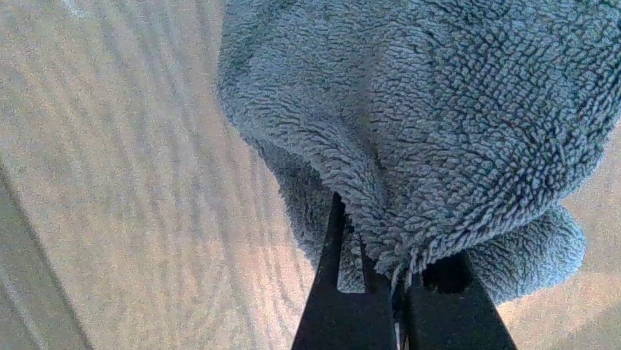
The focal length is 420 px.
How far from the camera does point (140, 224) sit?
0.859 ft

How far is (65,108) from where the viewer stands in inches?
8.94

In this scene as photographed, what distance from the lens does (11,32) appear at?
210mm

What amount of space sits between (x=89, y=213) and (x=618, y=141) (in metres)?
0.322

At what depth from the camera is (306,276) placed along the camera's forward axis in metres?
0.283

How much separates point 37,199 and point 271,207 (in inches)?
5.24

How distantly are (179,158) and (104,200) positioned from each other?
0.179 feet

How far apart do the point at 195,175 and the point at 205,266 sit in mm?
68

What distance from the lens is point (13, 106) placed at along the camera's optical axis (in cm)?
22.6

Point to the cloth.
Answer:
(442, 98)

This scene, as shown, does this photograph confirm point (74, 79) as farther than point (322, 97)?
Yes

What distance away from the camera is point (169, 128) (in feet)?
0.760

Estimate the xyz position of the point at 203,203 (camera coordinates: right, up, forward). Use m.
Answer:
(-0.064, -0.018, 0.255)

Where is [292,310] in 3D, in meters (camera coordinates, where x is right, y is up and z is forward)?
(-0.013, -0.098, 0.297)

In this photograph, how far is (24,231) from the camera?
10.24 inches

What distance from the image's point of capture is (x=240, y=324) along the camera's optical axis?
30.4 centimetres

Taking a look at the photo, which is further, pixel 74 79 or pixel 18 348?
pixel 18 348

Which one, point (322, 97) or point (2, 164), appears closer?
point (322, 97)
